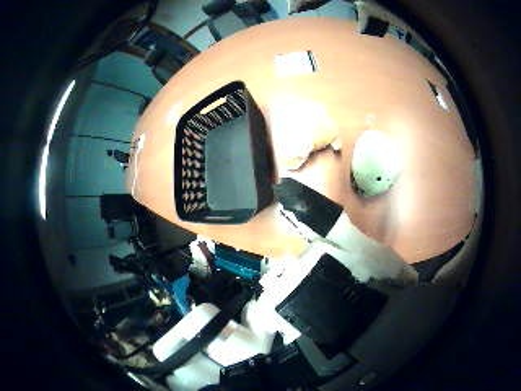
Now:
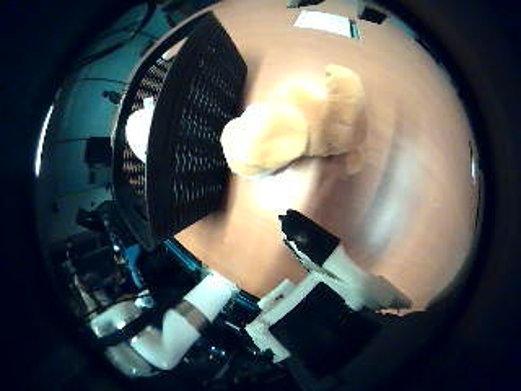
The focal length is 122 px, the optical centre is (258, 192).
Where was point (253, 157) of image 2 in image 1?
[296, 153]
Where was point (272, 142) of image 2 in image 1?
[302, 146]
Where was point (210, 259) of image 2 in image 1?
[272, 248]
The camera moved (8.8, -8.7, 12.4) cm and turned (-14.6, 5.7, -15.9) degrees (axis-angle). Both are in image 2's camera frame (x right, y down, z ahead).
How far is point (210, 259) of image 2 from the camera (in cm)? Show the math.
Match in image 1: (272, 248)
Lens distortion: too large to triangulate
Depth by eye ≈ 26.8 cm
